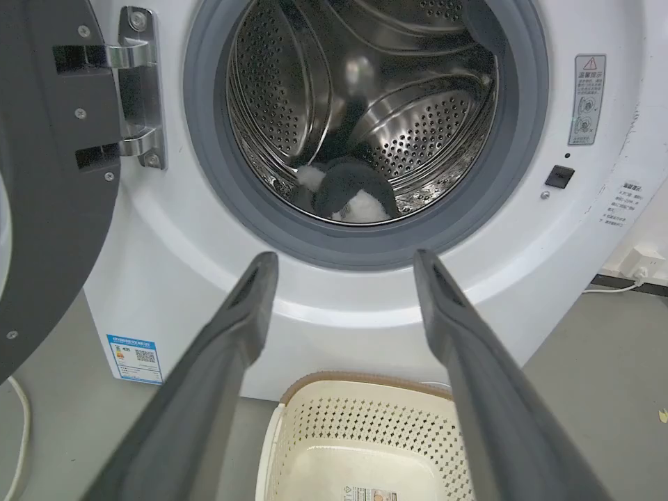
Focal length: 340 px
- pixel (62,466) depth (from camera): 47 cm
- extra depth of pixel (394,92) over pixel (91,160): 36 cm
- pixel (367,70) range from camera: 63 cm
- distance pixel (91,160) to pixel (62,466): 44 cm
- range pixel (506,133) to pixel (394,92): 38 cm
